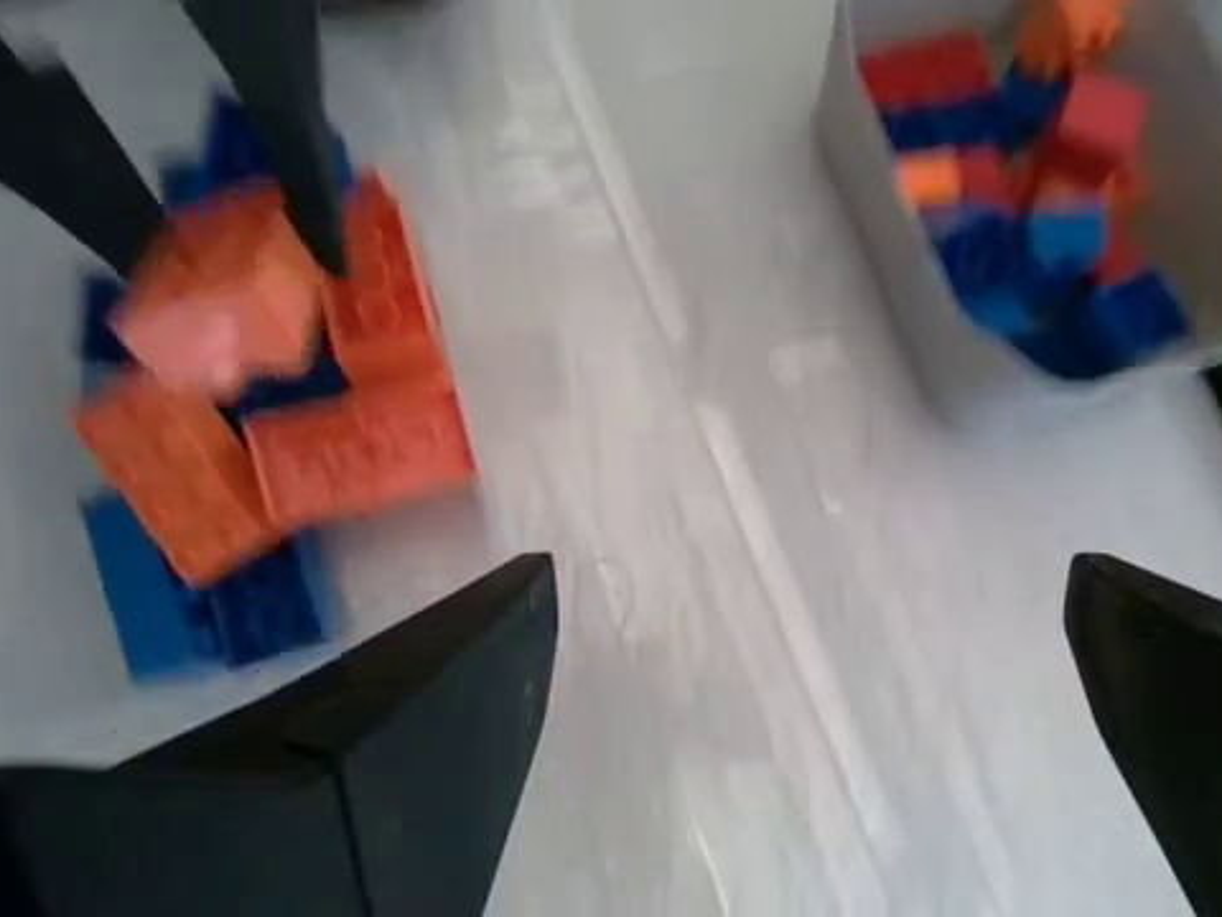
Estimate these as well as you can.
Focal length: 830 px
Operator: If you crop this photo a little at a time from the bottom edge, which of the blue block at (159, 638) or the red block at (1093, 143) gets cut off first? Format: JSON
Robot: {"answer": "the blue block"}
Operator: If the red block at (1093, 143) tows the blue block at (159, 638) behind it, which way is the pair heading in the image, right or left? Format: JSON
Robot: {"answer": "right"}
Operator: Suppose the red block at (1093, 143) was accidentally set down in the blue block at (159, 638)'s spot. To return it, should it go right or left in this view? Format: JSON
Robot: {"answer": "right"}
